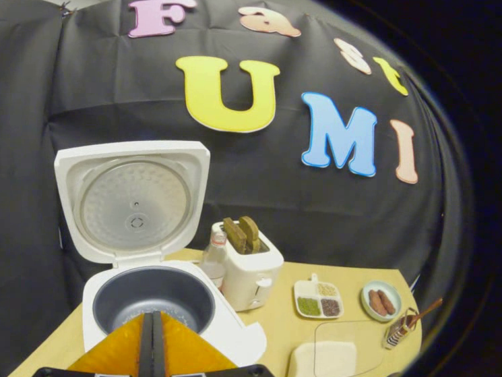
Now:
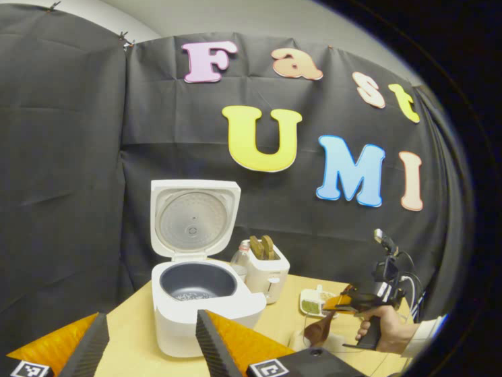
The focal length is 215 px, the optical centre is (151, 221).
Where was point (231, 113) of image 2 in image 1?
[188, 64]
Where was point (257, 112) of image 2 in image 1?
[221, 63]
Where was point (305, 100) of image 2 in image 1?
[282, 55]
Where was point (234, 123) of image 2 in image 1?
[191, 75]
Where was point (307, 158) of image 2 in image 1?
[288, 117]
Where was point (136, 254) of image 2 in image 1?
hidden
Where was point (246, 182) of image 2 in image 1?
[212, 147]
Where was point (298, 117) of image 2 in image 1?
[275, 70]
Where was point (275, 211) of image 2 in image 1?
[251, 183]
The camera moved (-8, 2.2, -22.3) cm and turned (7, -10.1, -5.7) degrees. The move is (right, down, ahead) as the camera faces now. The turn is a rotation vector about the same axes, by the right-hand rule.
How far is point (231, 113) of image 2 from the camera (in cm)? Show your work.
In image 1: (188, 64)
Lens distortion: too large to triangulate
Estimated depth ~ 80.5 cm
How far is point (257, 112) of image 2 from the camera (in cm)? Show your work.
In image 1: (221, 63)
Lens distortion: too large to triangulate
Estimated depth ~ 74.7 cm
